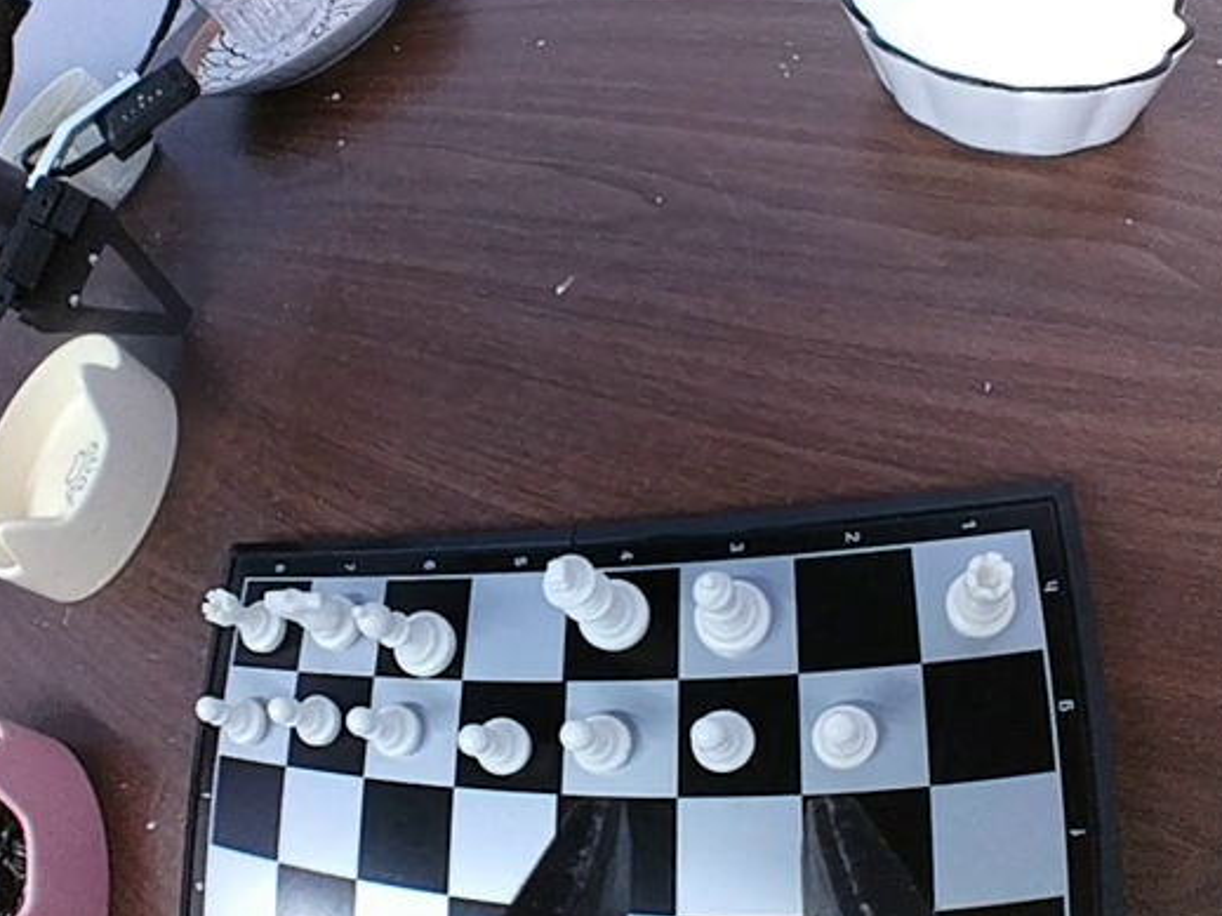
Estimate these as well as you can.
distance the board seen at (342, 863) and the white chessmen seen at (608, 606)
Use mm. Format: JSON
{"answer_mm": 116}
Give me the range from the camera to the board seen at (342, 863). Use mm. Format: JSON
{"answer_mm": 192}
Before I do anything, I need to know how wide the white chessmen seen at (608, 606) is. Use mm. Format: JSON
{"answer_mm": 14}
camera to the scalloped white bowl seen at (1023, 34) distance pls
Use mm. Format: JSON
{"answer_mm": 305}
